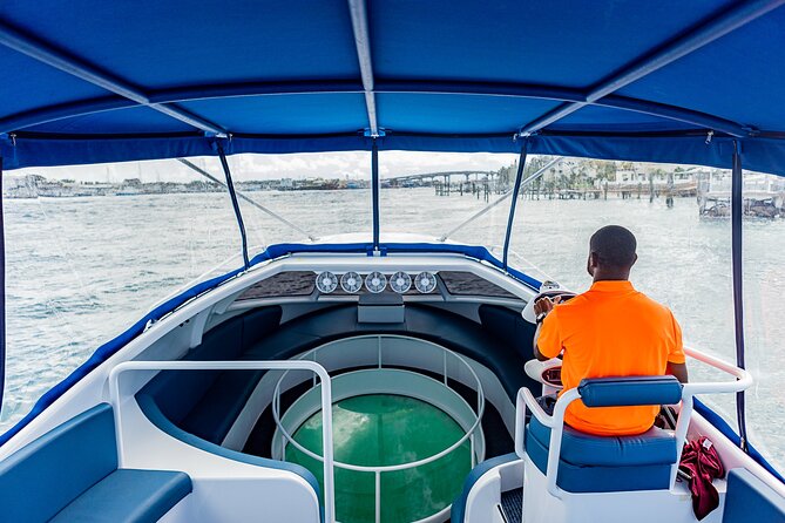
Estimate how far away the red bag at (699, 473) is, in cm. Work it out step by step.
Edge pixels: (691, 439), (715, 509)
True size: about 27.9 cm
Apparent size = sqrt((715 - 691)^2 + (509 - 439)^2) = 74 px
Focal length: about 440 px
Distance = focal length * true size / apparent size = 440 * 27.9 / 74 = 165.9 cm
